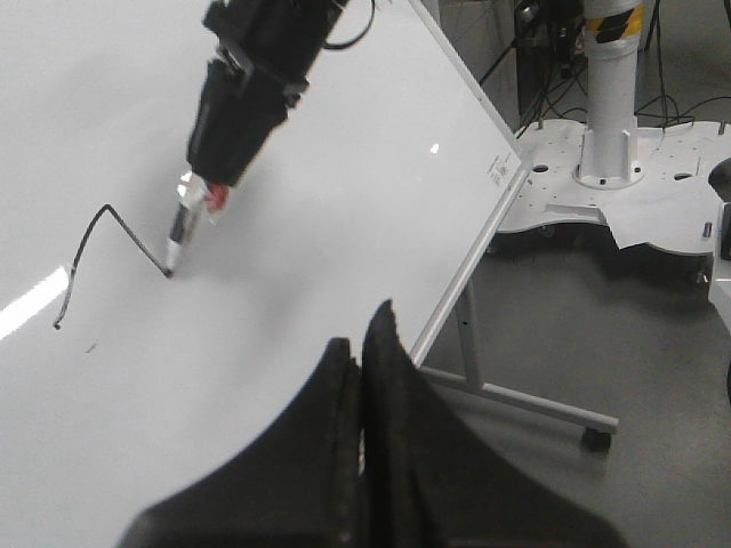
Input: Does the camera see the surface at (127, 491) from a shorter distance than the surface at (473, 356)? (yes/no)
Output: yes
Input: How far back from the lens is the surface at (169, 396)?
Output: Estimated at 0.39 metres.
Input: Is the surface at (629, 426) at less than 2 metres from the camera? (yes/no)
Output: yes
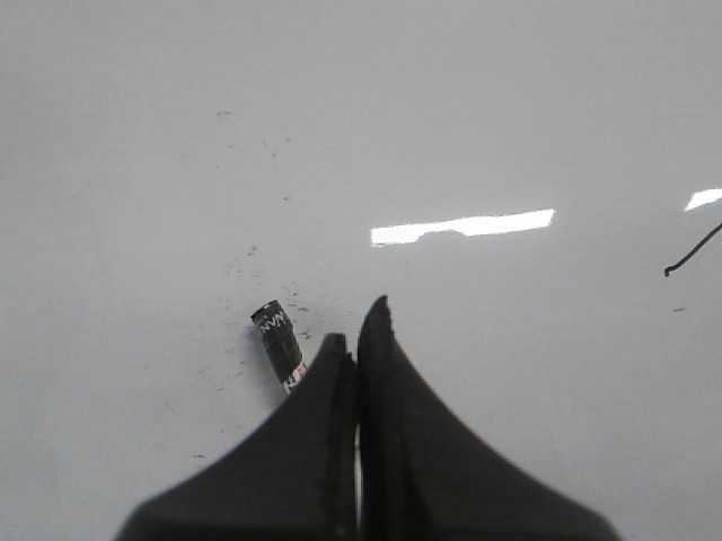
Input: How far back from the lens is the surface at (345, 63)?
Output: Estimated at 0.37 metres.
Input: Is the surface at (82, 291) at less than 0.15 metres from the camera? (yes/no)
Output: no
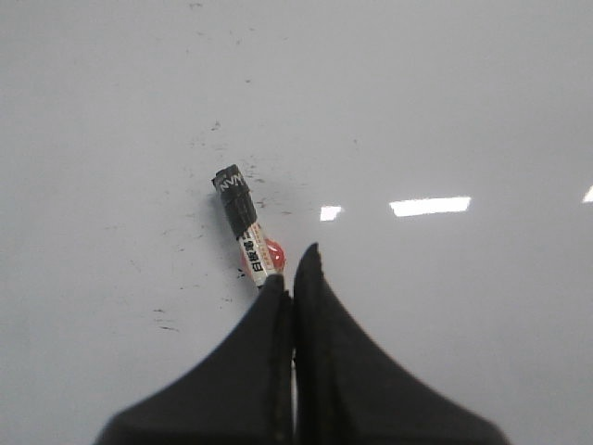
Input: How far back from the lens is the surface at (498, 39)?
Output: Estimated at 0.34 metres.
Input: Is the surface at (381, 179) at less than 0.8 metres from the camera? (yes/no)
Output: yes
